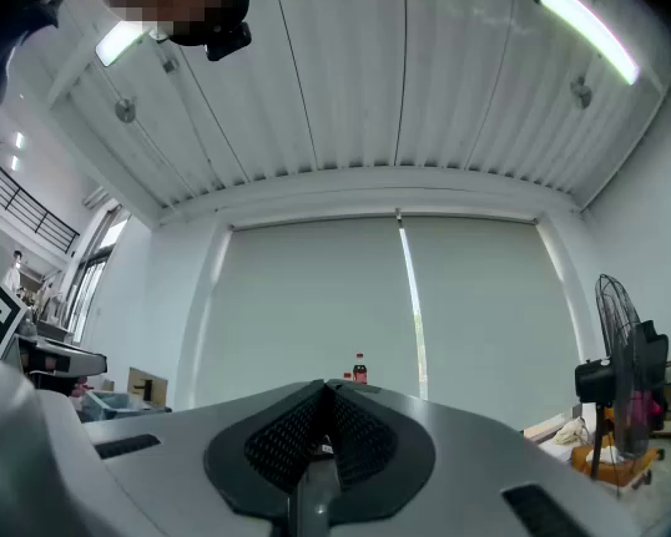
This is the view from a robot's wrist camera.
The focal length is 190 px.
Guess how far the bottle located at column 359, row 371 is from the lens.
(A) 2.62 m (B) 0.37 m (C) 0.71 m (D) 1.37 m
C
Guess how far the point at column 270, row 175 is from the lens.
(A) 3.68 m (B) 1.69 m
B
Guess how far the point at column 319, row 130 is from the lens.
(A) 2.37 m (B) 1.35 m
B
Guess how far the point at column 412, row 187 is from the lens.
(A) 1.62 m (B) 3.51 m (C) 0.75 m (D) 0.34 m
A
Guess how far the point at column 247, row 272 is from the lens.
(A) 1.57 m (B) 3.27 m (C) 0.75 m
A
